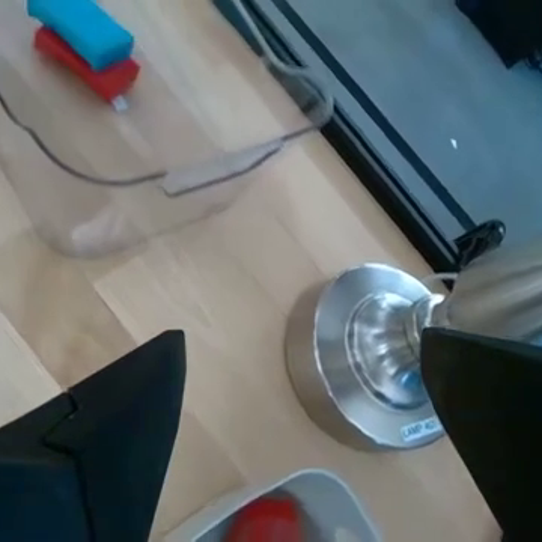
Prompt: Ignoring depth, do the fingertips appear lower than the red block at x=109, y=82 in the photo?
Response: yes

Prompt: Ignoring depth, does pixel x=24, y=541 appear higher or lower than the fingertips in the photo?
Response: lower

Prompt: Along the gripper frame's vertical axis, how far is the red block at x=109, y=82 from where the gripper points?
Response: up 57 mm

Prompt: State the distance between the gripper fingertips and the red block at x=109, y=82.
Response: about 285 mm

